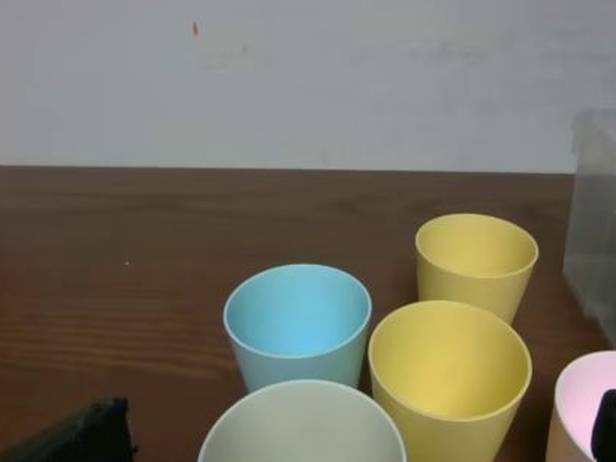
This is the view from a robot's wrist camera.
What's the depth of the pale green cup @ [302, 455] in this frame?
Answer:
Its depth is about 21.6 cm.
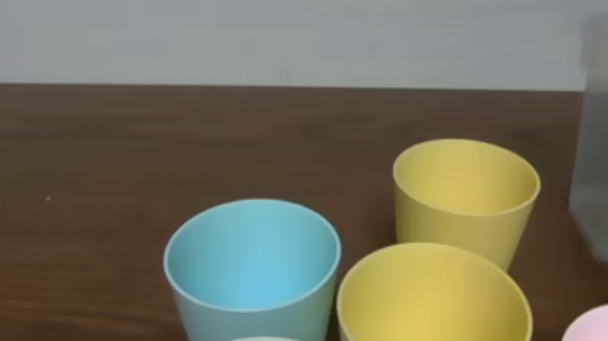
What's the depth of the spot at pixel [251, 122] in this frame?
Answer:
Its depth is about 53.9 cm.
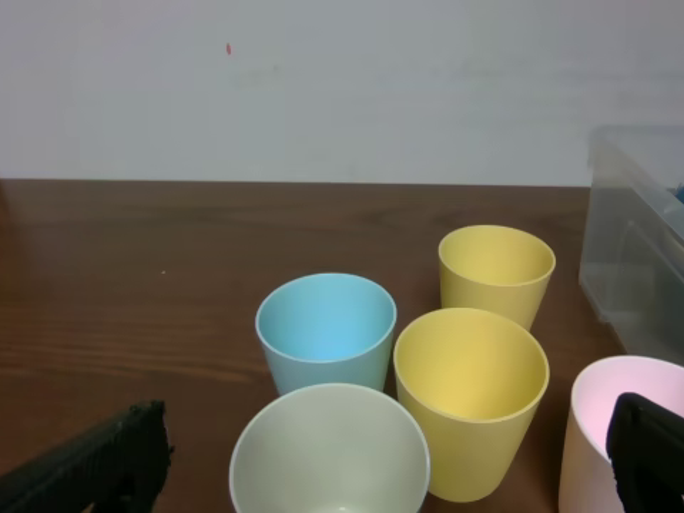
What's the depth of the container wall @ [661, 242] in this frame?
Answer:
Its depth is about 26.0 cm.
